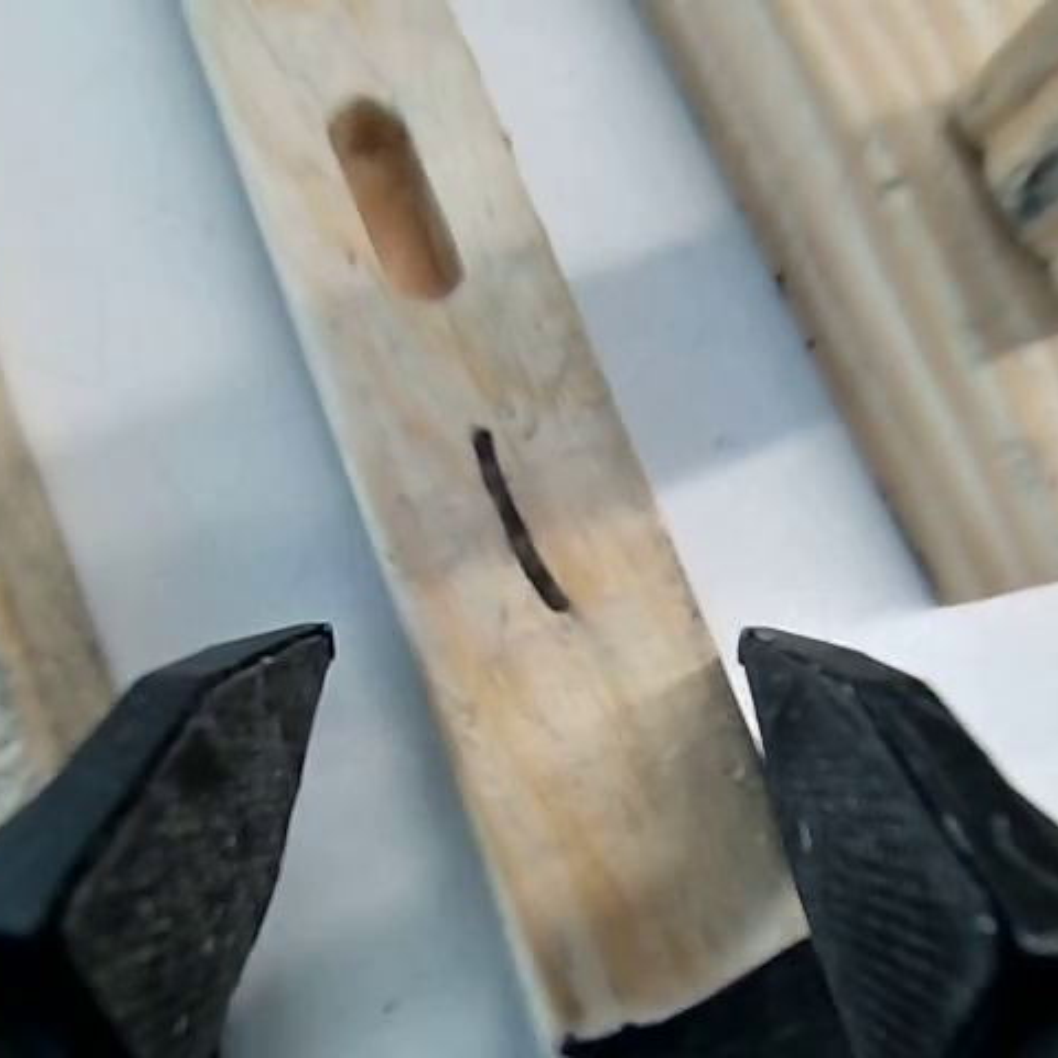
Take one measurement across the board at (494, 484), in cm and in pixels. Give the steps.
Physical span ~ 4.1 cm
Edges: (368, 529), (626, 439)
Span in pixels = sqrt((626 - 368)**2 + (529 - 439)**2) = 273 px
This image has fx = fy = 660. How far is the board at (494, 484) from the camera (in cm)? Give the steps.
Depth = focal length * physical span / span in pixels = 660 * 4.1 / 273 = 9.9 cm
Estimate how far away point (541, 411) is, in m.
0.101
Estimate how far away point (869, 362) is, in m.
0.119
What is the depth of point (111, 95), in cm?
12.6
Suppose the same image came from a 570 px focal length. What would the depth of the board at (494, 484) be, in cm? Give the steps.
Depth = focal length * physical span / span in pixels = 570 * 4.1 / 273 = 8.6 cm
